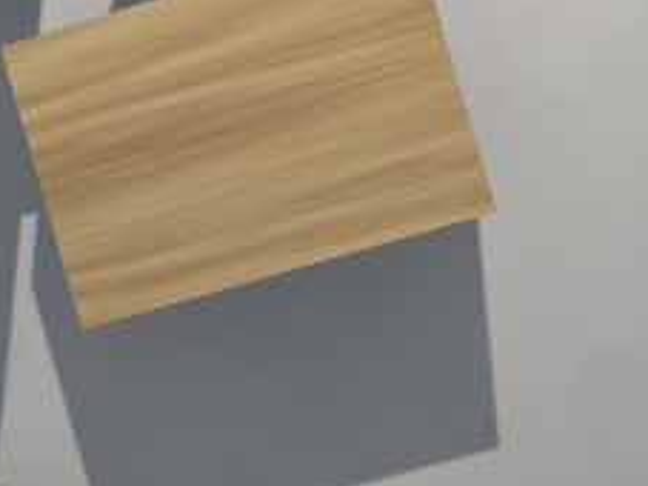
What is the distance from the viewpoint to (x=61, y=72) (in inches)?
7.95

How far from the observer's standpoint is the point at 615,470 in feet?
0.80

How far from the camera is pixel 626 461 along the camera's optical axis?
24.3 cm

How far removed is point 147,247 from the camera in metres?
0.21

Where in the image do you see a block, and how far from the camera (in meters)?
[249, 127], 0.202 meters

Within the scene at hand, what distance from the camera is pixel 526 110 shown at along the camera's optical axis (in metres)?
0.23

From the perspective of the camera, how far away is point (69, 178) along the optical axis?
0.20 meters

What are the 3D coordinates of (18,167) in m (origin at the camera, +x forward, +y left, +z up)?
(0.239, 0.078, 0.019)

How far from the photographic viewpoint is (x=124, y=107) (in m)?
0.20

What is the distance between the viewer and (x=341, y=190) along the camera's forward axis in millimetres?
203
